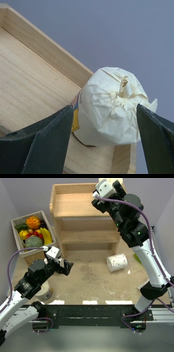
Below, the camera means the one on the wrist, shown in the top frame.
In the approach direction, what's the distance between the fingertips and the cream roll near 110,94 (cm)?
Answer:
5 cm
